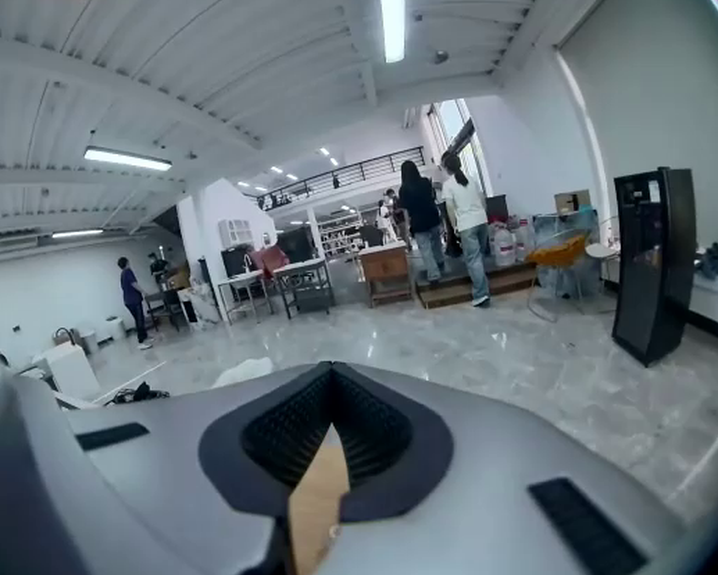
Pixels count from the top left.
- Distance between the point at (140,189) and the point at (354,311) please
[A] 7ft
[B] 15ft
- [B]
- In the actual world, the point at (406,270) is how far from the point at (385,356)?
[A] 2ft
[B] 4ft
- [B]
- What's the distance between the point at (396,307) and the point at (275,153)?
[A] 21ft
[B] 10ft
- [B]
